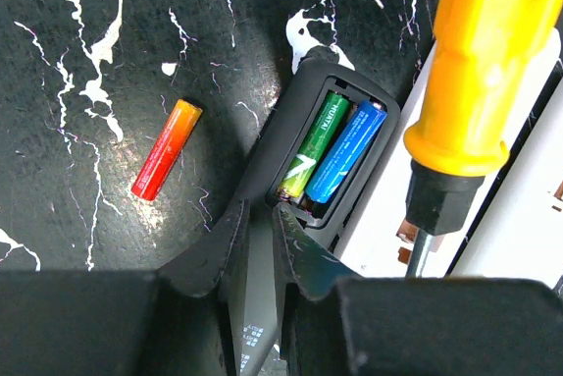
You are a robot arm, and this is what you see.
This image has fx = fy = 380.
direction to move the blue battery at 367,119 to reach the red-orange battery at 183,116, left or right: left
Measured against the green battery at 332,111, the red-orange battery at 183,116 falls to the left in the image.
